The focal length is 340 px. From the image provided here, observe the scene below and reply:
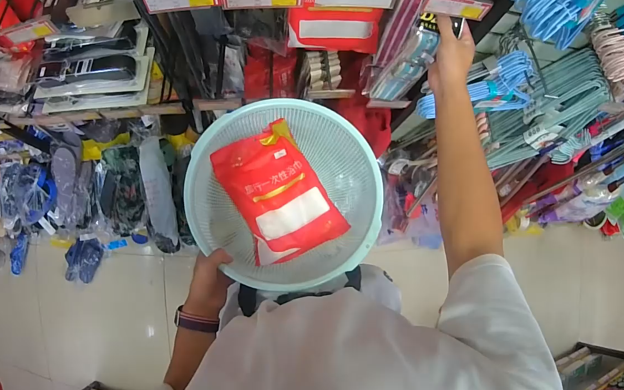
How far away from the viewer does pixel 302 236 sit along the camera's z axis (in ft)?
1.928

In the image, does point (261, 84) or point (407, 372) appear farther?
point (261, 84)

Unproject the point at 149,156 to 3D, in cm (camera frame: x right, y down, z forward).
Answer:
(-54.5, -12.2, 104.9)

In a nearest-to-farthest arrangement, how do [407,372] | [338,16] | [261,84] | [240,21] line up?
[407,372], [338,16], [240,21], [261,84]

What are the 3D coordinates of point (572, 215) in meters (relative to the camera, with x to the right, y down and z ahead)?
(1.091, 0.117, 1.120)

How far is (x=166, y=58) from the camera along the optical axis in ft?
2.306

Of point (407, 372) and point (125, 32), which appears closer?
point (407, 372)

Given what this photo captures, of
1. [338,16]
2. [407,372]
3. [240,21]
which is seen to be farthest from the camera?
[240,21]

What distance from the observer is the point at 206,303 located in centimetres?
48.0

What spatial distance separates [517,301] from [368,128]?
55.9cm

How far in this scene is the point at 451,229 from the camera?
417 millimetres

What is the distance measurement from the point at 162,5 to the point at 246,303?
440 mm

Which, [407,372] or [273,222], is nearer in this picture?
[407,372]

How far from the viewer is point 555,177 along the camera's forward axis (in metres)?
1.133

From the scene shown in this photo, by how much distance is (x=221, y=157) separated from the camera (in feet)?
2.011

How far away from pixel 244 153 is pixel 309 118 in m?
0.135

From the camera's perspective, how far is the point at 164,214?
1.084 meters

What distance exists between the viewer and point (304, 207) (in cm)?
59.1

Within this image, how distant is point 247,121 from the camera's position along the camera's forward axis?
58.7 cm

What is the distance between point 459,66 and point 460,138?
100 mm

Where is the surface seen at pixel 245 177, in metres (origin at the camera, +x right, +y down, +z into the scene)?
(-0.118, -0.030, 0.598)

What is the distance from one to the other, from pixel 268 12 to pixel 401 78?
0.858ft

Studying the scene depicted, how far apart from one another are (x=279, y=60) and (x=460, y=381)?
71.5 cm
